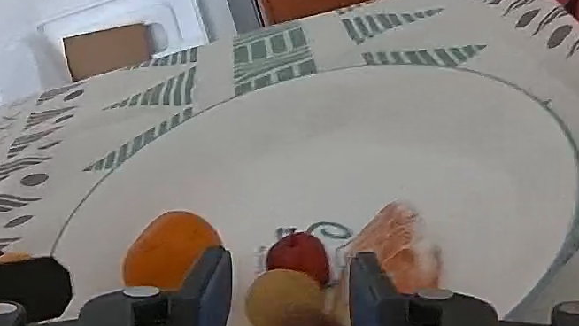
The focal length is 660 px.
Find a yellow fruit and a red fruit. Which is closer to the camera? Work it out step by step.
Yellow fruit: at (280, 294), depth ≈ 21.1 cm
Red fruit: at (300, 250), depth ≈ 23.6 cm
Comparison: 21.1 < 23.6
Closer to the camera: yellow fruit
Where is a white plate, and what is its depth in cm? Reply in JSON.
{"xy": [320, 150], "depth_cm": 31.1}
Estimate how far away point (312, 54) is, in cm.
44.6
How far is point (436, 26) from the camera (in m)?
0.442
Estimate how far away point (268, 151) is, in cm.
31.7
